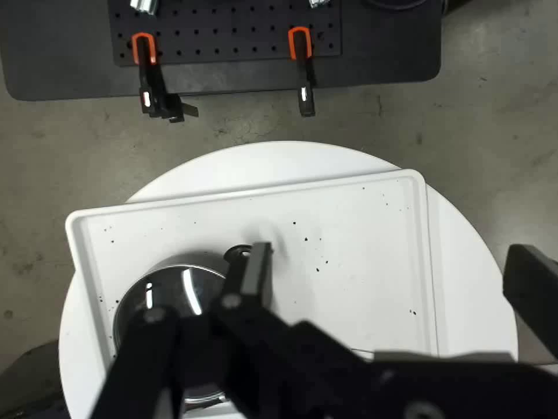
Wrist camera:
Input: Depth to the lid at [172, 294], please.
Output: The z-distance from the camera to the lid at [172, 294] is 76 cm.
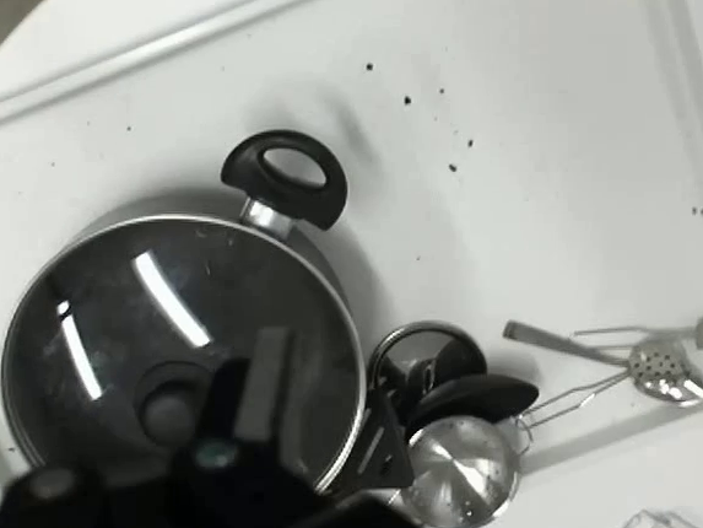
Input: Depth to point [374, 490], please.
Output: The z-distance from the camera to point [374, 490] is 67 cm.
